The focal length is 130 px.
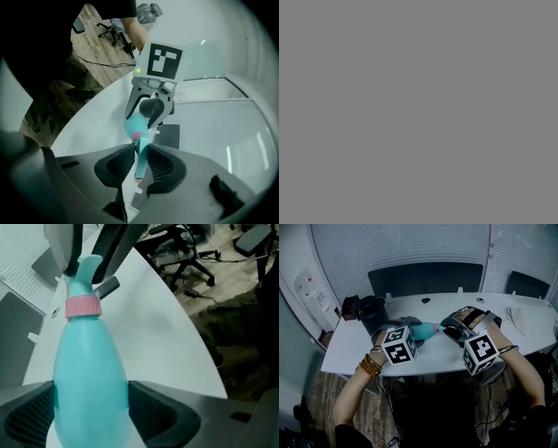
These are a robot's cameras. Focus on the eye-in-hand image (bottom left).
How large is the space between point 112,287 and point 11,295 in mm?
518

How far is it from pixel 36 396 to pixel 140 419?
66 millimetres

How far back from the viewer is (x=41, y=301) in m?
0.589

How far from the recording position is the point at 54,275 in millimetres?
737

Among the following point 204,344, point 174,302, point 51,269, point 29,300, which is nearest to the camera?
point 204,344

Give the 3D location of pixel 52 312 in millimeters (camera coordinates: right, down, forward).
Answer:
(-456, -119, 557)

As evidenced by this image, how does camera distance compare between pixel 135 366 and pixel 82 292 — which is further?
pixel 135 366

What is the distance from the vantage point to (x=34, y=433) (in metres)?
0.047

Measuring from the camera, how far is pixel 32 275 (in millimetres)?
555

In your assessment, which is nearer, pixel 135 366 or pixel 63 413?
pixel 63 413

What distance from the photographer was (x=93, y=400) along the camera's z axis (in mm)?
73

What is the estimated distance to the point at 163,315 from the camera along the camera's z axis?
27.7 centimetres

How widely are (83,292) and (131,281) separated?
33.6 centimetres

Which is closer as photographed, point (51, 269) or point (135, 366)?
point (135, 366)

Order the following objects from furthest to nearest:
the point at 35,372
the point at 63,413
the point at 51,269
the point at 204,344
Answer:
the point at 51,269 > the point at 35,372 > the point at 204,344 > the point at 63,413

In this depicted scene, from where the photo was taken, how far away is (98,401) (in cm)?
7.4

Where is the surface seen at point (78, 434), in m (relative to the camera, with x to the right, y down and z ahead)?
(-0.036, 0.071, 0.071)

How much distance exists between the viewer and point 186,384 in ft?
0.651

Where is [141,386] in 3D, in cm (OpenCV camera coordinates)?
(0.2, 3.3, 8.3)

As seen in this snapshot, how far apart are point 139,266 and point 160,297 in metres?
0.177

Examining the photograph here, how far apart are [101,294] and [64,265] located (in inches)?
13.81

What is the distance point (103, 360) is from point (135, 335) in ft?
0.666

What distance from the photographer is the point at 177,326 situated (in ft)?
0.828
